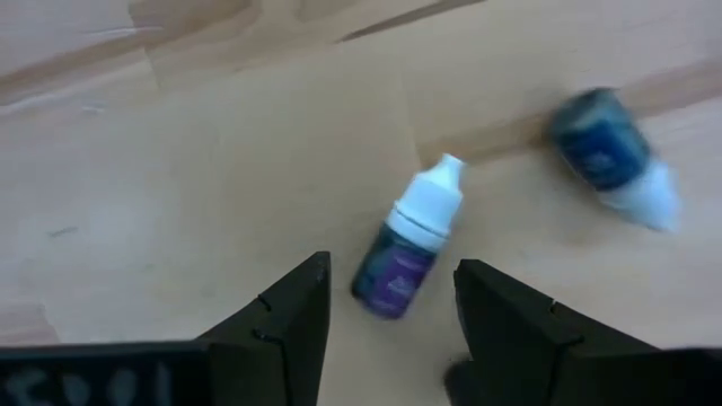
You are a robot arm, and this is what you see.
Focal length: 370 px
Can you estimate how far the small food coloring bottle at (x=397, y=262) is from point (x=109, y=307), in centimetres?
I get 9.4 centimetres.

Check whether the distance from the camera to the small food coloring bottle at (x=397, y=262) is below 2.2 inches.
No

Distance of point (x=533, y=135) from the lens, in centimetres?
That's 10.8 centimetres.

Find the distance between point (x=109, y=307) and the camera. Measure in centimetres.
11.7 centimetres or so.

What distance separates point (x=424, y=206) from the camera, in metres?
Approximately 0.099 metres.

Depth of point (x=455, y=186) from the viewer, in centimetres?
Point (x=455, y=186) sits about 10.1 centimetres away.

